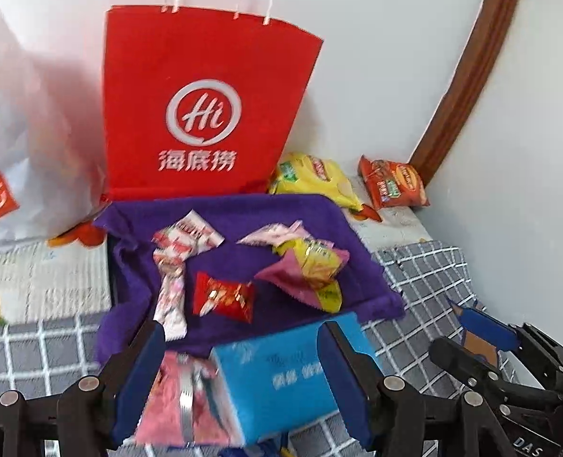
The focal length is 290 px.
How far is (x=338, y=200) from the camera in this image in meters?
0.505

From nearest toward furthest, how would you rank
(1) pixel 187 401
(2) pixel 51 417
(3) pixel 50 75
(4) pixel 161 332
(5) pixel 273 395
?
(2) pixel 51 417
(4) pixel 161 332
(1) pixel 187 401
(5) pixel 273 395
(3) pixel 50 75

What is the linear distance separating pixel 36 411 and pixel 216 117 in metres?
0.321

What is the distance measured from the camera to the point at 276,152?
1.250ft

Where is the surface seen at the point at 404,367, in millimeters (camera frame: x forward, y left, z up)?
(327, -167, -176)

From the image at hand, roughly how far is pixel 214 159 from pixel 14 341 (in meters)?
0.316

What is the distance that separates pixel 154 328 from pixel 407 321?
38.2cm

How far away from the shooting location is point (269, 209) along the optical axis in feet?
1.427

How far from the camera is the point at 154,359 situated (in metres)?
0.091

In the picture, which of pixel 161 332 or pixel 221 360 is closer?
pixel 161 332

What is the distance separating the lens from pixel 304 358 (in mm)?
236

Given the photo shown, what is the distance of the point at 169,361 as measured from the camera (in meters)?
0.203

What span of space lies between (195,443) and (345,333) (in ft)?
0.576

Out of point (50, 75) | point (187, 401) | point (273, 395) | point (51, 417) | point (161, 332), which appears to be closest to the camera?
point (51, 417)

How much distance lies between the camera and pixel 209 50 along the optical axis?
248mm

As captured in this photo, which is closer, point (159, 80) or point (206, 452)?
point (206, 452)

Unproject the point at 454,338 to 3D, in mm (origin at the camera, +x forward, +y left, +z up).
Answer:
(387, -286, -167)

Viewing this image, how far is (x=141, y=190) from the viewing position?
340mm

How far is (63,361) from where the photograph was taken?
0.646 feet

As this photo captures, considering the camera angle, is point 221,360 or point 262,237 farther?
point 262,237

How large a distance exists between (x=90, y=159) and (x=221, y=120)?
0.187 metres

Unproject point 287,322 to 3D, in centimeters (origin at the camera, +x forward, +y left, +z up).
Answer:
(31.8, -0.9, -10.6)

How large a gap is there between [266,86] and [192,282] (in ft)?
0.786
